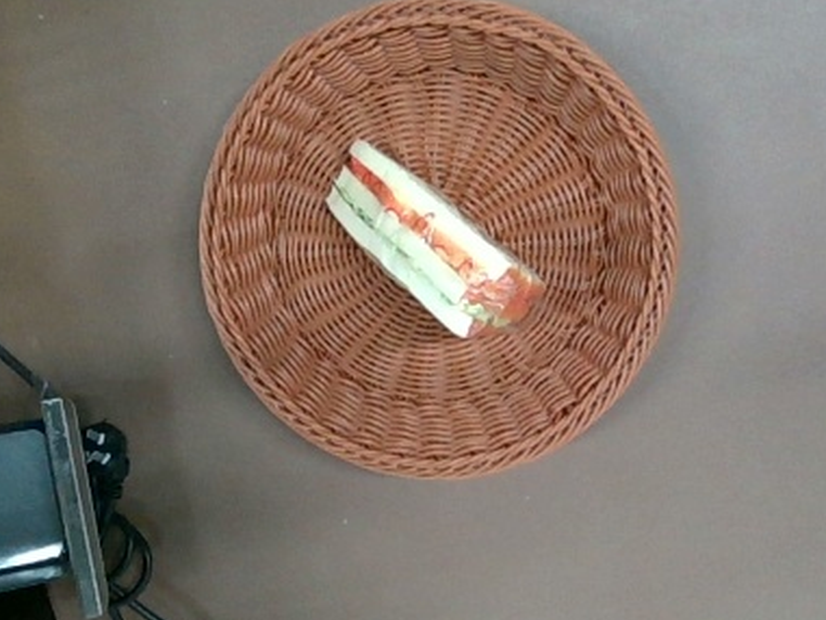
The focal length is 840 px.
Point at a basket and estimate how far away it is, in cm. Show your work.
Position in the image: (475, 92)
Edges: (202, 237), (677, 237)
Size in pixels = 677 - 202 = 475 px
Physical size ≈ 28.9 cm
Depth = focal length · physical size / size in pixels = 840 · 28.9 / 475 = 51.1 cm
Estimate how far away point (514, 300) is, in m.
0.46
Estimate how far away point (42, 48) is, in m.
0.55
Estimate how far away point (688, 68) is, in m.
0.53
